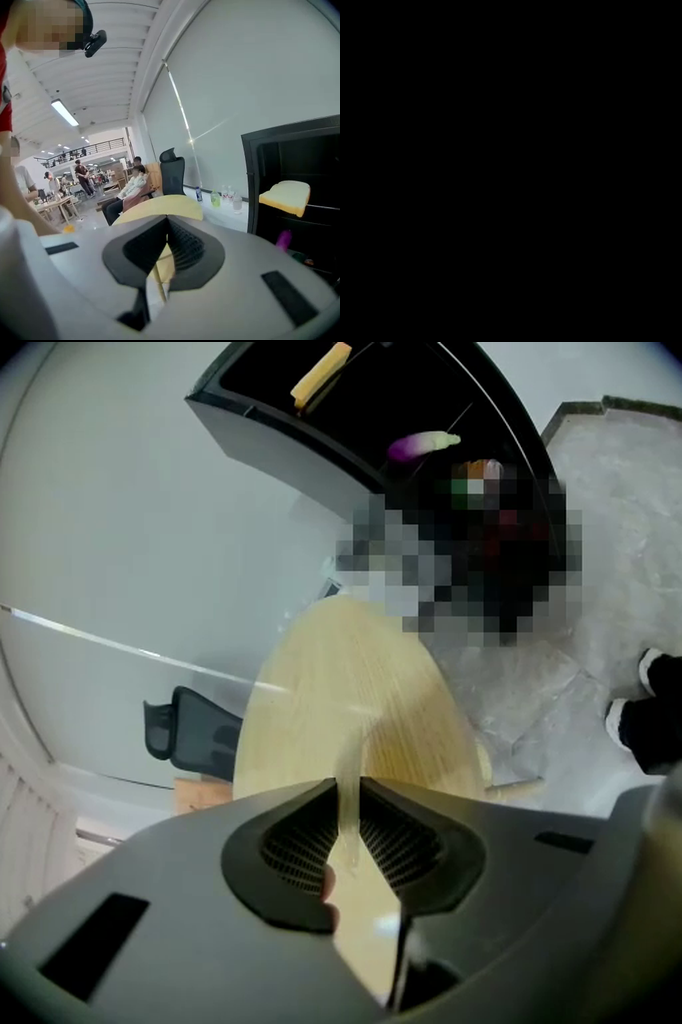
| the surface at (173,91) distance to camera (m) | 1.26 |
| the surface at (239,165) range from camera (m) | 0.82 |
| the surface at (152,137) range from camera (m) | 2.57 |
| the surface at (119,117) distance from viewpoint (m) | 3.07 |
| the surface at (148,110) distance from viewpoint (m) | 2.28 |
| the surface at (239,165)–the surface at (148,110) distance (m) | 2.39 |
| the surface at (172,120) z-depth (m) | 1.55 |
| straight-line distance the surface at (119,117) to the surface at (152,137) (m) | 1.74 |
